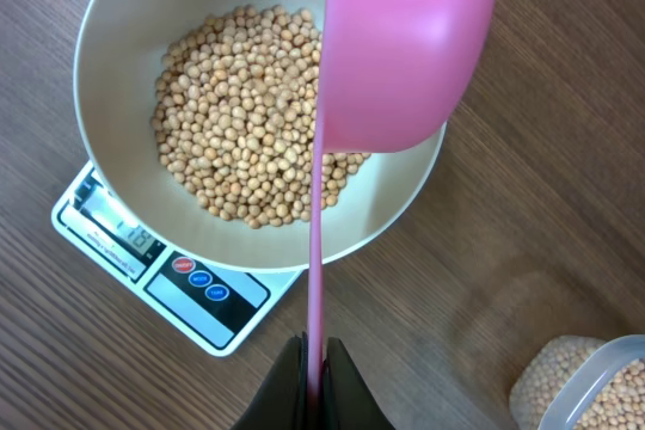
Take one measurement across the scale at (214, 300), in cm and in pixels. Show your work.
Real span ≈ 15.1 cm
Opposite edges: (76, 176), (261, 317)
Apparent span = √((261 − 76)² + (317 − 176)²) = 233 px
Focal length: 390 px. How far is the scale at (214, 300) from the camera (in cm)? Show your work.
Distance = focal length × real span / apparent span = 390 × 15.1 / 233 = 25.3 cm
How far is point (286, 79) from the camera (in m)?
0.217
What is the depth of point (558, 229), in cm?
29.1
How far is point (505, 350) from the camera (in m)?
0.290
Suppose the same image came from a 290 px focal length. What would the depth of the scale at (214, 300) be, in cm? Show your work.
Distance = focal length × real span / apparent span = 290 × 15.1 / 233 = 18.8 cm
